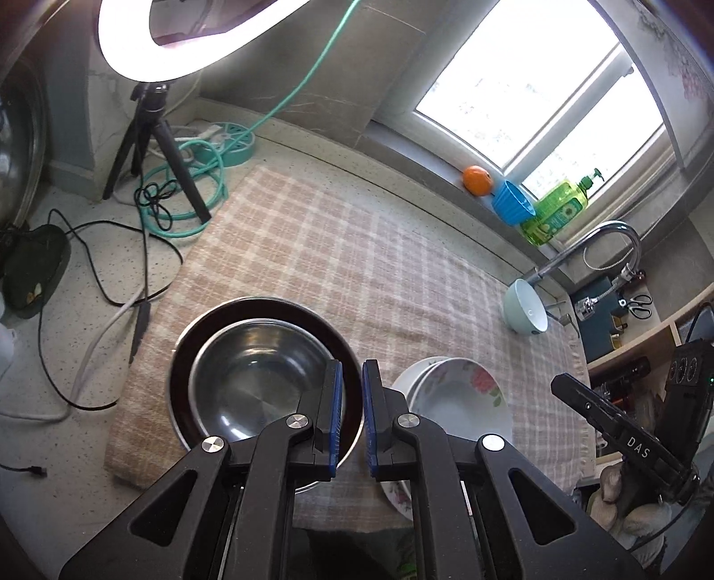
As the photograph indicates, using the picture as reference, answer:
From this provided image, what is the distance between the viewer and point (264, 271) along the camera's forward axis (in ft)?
0.972

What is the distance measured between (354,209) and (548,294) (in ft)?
2.292

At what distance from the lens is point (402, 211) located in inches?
21.14

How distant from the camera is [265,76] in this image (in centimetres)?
37.1

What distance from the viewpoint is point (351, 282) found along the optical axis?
13.48 inches

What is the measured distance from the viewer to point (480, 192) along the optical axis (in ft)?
1.753

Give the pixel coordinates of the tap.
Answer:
(611,226)

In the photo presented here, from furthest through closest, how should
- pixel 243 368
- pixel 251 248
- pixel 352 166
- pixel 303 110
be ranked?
pixel 352 166 → pixel 303 110 → pixel 251 248 → pixel 243 368

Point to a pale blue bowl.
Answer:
(527, 312)

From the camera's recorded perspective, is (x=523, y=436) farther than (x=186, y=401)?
Yes

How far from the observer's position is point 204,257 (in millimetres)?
266

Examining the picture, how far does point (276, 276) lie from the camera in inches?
11.80

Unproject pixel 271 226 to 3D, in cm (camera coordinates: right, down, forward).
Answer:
(-10.2, -8.8, 33.0)

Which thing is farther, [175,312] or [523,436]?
[523,436]

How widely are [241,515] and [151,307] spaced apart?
268mm

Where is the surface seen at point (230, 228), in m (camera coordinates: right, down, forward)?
(-0.145, -0.082, 0.300)

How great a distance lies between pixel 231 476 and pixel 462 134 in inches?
28.99

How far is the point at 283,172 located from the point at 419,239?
253 mm

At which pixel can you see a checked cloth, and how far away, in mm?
(357, 267), 358 mm

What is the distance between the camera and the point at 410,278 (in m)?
0.395
